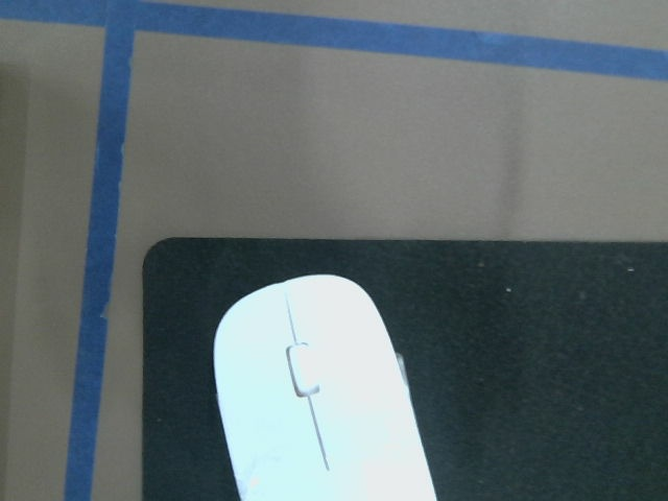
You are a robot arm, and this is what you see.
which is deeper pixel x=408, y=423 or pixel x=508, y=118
pixel x=508, y=118
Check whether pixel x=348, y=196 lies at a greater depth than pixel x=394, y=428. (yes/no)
Yes.
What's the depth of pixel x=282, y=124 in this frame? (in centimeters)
16.6
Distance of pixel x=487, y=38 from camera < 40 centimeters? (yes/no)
Yes.
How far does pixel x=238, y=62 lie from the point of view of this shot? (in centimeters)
16.5
